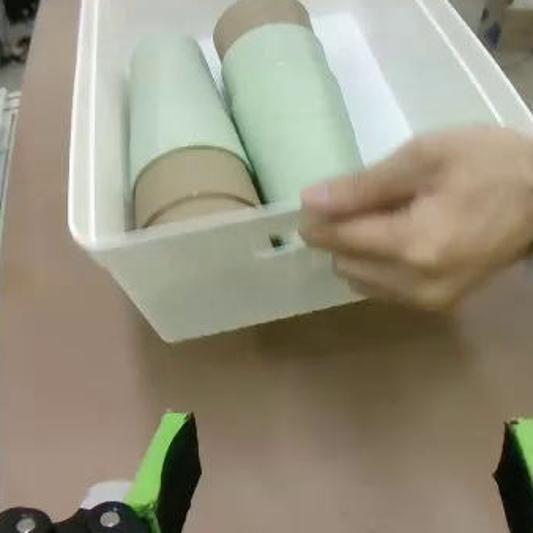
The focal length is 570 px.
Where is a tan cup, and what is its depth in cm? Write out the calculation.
Position in the image: (188, 175)
Edge pixels: (135, 193), (247, 172)
Size in the image = √((247 - 135)² + (193 - 172)²) = 114 px
Real size ≈ 6.9 cm
Depth = focal length × real size / size in the image = 570 × 6.9 / 114 = 34.5 cm
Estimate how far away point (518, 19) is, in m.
2.162
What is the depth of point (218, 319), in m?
0.354
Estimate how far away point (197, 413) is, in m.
0.447
